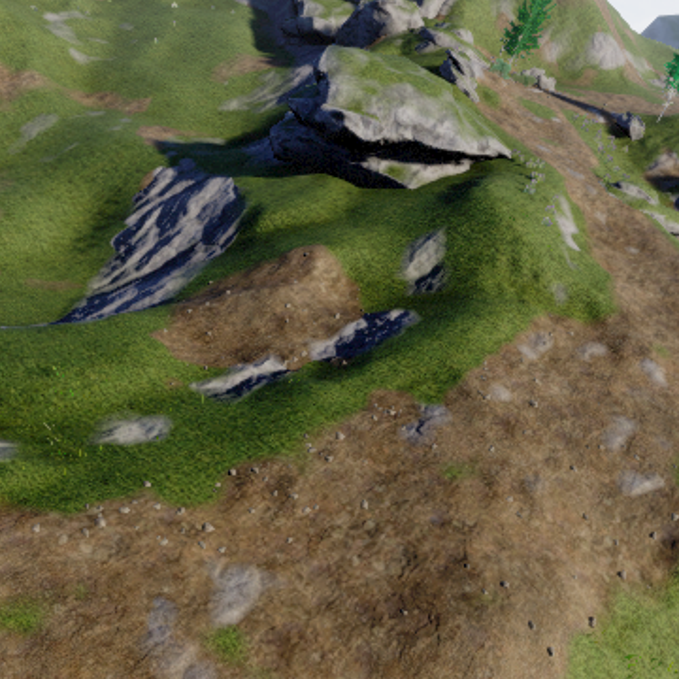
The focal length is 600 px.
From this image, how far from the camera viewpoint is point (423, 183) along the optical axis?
39570 millimetres

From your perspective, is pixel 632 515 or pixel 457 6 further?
pixel 457 6

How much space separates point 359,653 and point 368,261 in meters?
21.9

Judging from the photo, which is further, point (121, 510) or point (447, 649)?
point (121, 510)

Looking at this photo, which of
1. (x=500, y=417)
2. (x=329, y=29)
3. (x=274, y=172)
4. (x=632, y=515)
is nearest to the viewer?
(x=632, y=515)

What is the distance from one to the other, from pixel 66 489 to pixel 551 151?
40.5 meters

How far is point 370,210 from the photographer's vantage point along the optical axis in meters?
37.2

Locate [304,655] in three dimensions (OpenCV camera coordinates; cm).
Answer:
(-92, 836, 1532)

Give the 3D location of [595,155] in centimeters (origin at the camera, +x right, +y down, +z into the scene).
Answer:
(1989, -1413, 4883)

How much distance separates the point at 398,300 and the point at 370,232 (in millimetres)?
5442

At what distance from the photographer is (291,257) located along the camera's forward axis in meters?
33.1

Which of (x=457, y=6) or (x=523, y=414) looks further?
(x=457, y=6)

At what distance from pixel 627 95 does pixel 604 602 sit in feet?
205

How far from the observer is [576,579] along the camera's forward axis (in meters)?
18.4

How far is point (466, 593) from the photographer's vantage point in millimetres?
16925

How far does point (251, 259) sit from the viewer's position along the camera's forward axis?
112 ft

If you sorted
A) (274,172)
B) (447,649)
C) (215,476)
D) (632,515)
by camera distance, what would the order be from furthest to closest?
(274,172) → (632,515) → (215,476) → (447,649)

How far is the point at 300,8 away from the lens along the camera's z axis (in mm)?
67302

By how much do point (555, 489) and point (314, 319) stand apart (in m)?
13.8

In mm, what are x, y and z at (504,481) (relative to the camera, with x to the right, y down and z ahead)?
(5774, 5058, 21021)

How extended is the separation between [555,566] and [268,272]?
20.5 meters

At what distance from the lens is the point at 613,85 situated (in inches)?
2708

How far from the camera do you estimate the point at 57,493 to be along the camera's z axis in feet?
58.8
